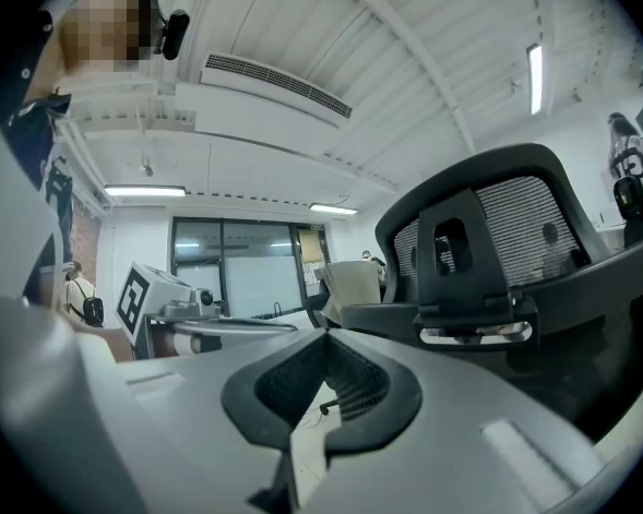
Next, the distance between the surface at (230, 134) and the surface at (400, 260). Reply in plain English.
The direct distance between the surface at (230, 134) and the surface at (400, 260) works out to 1.90 m.
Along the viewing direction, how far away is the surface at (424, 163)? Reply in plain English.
The camera sees the surface at (424, 163) at a depth of 2.54 m.
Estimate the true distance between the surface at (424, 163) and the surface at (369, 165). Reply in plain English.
A string stretched from the surface at (424, 163) to the surface at (369, 165) would measure 1.13 m.
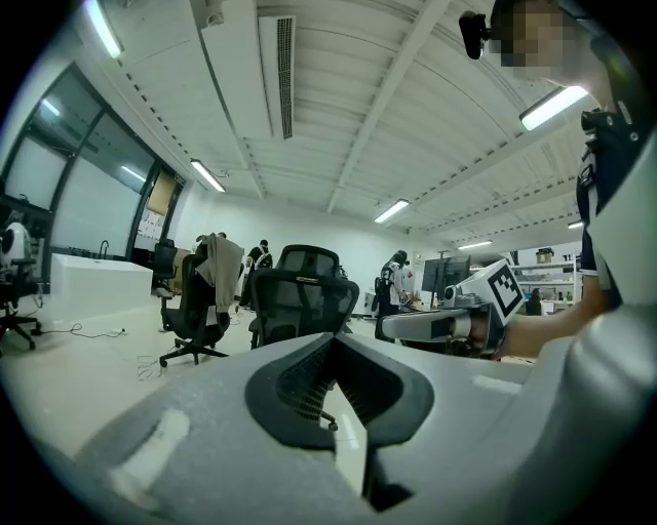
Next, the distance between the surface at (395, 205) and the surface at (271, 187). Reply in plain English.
The direct distance between the surface at (395, 205) and the surface at (271, 187) works out to 2.88 m.
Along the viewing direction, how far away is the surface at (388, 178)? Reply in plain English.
The camera sees the surface at (388, 178) at a depth of 2.54 m.
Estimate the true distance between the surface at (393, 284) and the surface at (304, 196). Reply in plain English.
A string stretched from the surface at (393, 284) to the surface at (304, 196) would measure 2.98 m.
